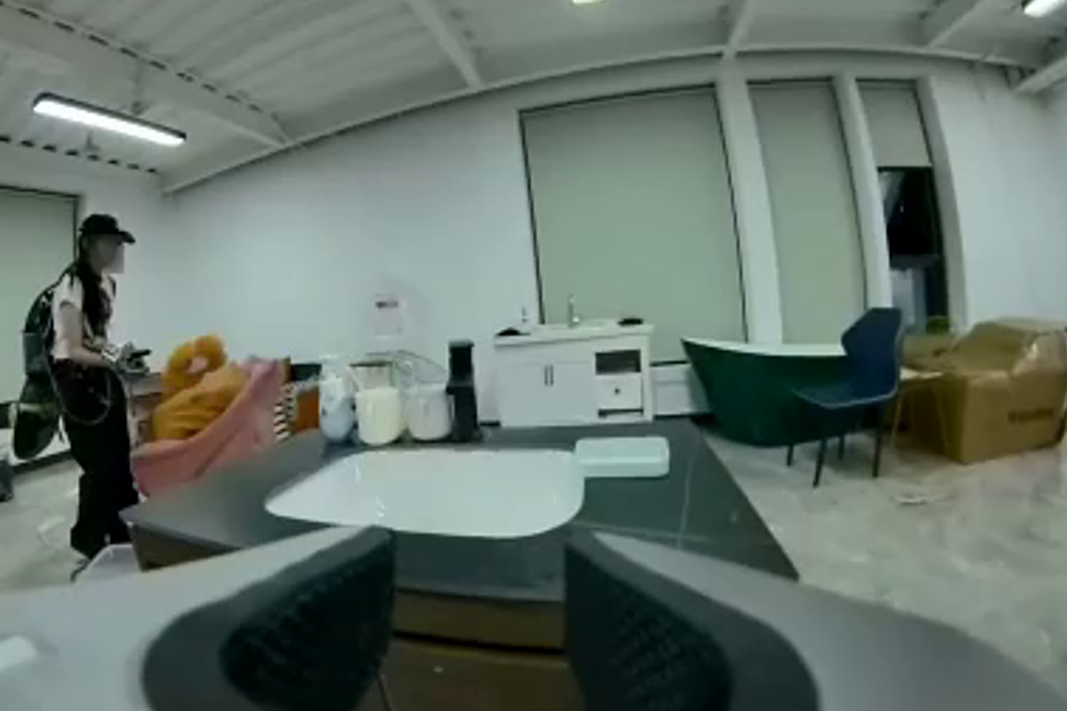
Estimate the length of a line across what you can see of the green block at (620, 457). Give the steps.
Actual size ≈ 12.7 cm
Opposite edges: (574, 457), (670, 457)
Size in the image = 670 − 574 = 96 px
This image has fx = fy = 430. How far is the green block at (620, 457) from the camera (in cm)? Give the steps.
Distance from the camera = focal length × actual size ÷ size in the image = 430 × 12.7 ÷ 96 = 56.9 cm
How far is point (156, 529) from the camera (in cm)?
45.2
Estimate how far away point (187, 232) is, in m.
4.160
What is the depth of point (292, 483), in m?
0.609
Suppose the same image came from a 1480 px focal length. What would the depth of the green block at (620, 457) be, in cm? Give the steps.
Distance from the camera = focal length × actual size ÷ size in the image = 1480 × 12.7 ÷ 96 = 195.8 cm
